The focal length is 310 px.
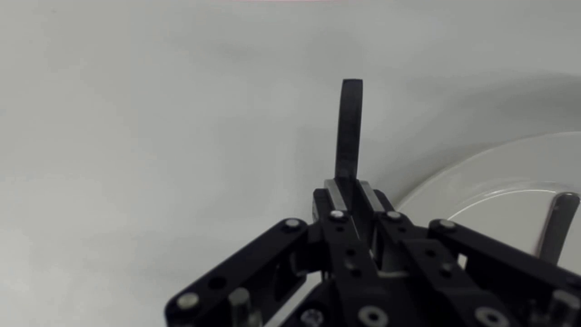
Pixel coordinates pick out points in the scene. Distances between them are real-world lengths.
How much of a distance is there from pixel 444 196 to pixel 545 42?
116 mm

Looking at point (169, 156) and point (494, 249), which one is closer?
point (494, 249)

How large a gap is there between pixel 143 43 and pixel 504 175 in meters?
0.261

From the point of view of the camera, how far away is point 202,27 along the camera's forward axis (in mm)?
193

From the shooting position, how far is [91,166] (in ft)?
0.744

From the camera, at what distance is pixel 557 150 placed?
8.37 inches

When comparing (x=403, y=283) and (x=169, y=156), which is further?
(x=169, y=156)

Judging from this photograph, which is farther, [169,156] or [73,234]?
[73,234]

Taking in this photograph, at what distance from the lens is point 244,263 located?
0.318 ft

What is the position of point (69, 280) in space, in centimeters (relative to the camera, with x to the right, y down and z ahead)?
(-18.5, 10.0, 26.5)

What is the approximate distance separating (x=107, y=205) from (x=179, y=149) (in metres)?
0.075

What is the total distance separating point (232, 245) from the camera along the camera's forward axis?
0.824ft

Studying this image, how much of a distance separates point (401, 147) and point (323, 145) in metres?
0.055

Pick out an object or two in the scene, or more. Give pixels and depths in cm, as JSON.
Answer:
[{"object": "knife", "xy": [350, 127], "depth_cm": 16.4}, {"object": "plate", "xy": [472, 205], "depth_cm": 23.2}]

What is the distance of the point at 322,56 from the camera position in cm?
19.9

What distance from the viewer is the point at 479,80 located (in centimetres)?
20.4

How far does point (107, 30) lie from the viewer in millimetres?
194

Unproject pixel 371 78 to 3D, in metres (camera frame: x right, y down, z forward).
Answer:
(0.056, -0.056, 0.204)
